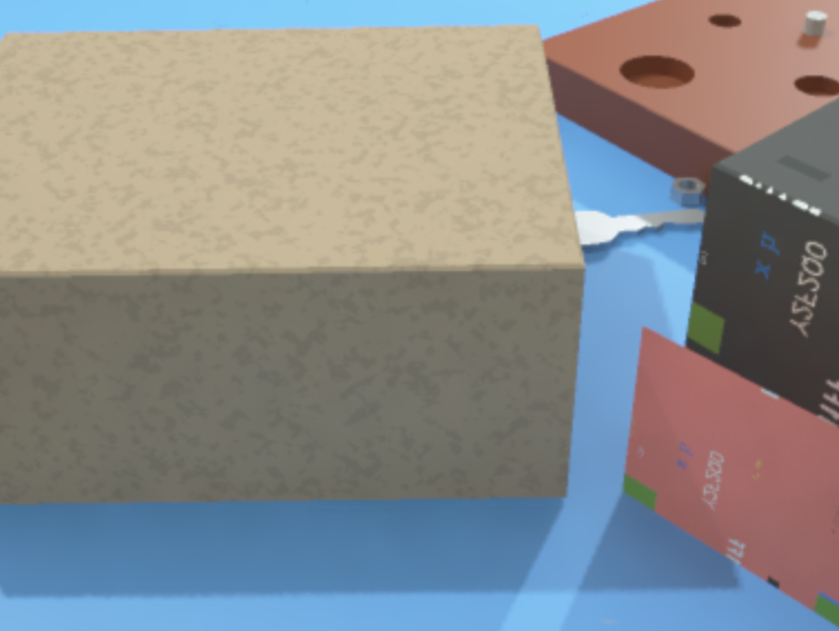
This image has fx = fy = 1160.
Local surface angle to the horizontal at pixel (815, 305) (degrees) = 90
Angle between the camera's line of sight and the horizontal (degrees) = 38
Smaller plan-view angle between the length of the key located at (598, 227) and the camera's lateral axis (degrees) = 10
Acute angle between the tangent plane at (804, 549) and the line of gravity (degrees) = 0
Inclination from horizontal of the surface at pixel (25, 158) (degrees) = 0
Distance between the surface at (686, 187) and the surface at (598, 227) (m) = 0.04
